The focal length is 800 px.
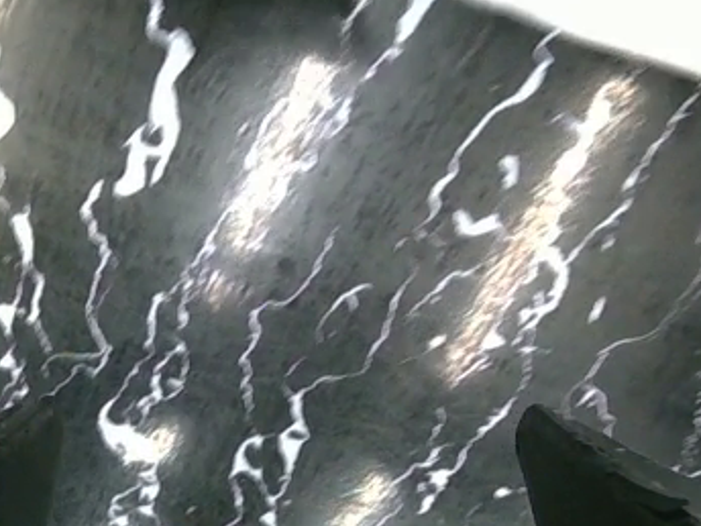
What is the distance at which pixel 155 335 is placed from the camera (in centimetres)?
27.1

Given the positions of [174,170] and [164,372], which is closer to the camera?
[174,170]

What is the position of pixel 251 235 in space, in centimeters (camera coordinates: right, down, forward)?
(-3.2, -0.9, 25.6)

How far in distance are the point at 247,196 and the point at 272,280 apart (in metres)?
0.032

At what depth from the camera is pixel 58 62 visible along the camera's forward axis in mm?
220

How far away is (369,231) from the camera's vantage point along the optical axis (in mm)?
262

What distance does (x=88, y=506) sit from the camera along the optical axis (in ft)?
1.012

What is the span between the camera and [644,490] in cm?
10.0

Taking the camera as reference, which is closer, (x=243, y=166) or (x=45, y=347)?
(x=243, y=166)

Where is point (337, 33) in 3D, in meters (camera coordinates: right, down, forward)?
(-0.004, -0.064, 0.228)

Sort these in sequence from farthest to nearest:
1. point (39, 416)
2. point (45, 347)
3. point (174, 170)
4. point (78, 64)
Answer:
point (45, 347) > point (174, 170) > point (78, 64) > point (39, 416)

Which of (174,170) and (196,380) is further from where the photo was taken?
(196,380)

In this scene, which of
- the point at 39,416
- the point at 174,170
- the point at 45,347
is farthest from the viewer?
the point at 45,347

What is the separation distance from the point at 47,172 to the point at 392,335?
129 millimetres

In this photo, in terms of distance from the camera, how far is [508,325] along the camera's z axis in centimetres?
29.1

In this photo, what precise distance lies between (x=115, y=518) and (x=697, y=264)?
0.244 meters

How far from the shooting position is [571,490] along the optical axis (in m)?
0.119

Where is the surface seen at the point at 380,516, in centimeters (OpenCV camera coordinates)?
(1.2, 10.9, 33.5)

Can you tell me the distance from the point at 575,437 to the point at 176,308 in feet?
0.557

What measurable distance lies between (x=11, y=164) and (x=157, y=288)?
0.198 feet

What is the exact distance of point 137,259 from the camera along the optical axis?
0.255m

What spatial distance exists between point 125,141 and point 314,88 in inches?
2.28

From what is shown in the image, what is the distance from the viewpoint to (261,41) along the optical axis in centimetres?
22.6
